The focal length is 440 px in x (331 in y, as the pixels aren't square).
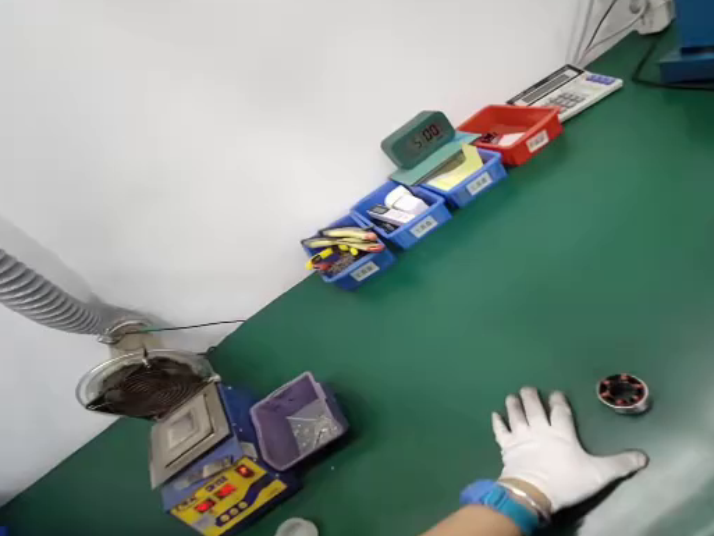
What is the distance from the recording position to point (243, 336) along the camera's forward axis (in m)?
0.914

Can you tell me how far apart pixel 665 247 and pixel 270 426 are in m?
0.683

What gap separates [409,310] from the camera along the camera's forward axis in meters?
0.745

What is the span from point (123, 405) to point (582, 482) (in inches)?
24.79

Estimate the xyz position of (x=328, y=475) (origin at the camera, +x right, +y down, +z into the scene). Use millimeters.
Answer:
(-38, 361, 550)

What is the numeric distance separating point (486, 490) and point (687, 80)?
843 millimetres

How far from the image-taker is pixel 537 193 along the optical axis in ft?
2.512

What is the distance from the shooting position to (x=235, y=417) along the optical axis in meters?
0.623

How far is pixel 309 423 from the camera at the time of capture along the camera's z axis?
646mm

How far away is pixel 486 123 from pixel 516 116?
0.061 metres

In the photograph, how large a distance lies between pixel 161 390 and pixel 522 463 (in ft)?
1.817

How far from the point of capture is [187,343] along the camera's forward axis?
38.42 inches

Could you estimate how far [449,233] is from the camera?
30.83 inches

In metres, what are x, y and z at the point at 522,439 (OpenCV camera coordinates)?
(0.171, 0.236, 0.419)

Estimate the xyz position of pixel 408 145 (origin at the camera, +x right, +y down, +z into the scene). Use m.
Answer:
(0.102, -0.302, 0.861)

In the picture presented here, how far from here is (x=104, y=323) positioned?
2.698ft

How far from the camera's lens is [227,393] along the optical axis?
0.682 meters
